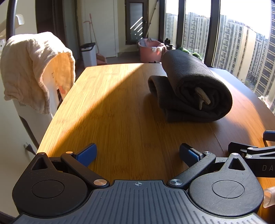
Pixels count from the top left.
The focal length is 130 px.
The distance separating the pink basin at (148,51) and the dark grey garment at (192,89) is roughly 187.9 centimeters.
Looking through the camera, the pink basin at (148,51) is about 180.3 centimeters away.
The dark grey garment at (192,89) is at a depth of 16.0 centimeters.
